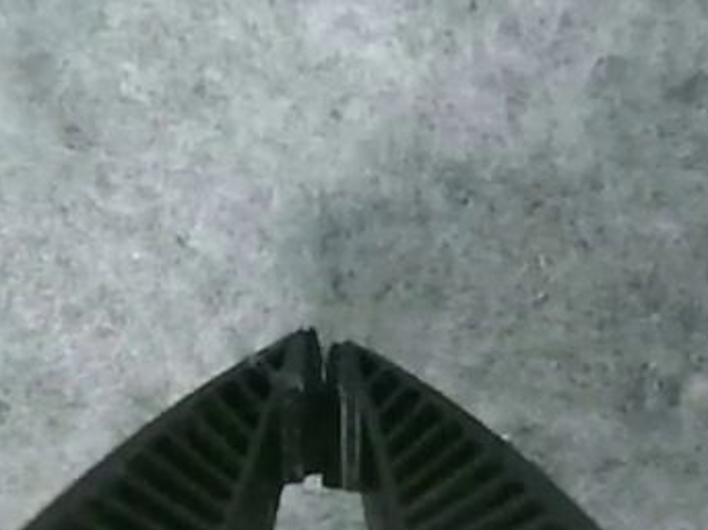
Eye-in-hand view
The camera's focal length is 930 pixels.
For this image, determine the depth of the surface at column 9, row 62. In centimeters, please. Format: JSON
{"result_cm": 12.9}
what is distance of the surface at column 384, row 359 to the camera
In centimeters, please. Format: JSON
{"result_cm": 12.3}
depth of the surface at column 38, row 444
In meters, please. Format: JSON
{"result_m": 0.136}
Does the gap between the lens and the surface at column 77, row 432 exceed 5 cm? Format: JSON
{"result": true}
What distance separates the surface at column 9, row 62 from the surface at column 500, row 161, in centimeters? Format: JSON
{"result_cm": 6.9}
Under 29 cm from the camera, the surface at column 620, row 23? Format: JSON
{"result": true}
